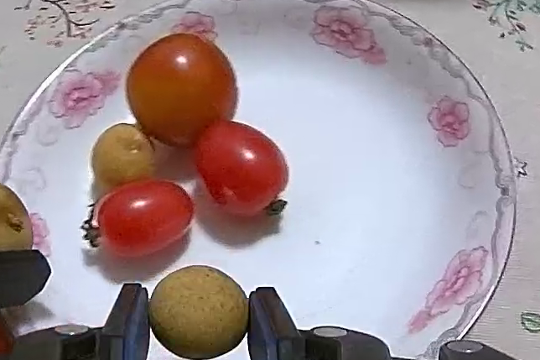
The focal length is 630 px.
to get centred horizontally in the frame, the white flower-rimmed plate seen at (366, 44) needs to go left.
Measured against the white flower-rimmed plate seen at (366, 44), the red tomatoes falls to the left in the image.
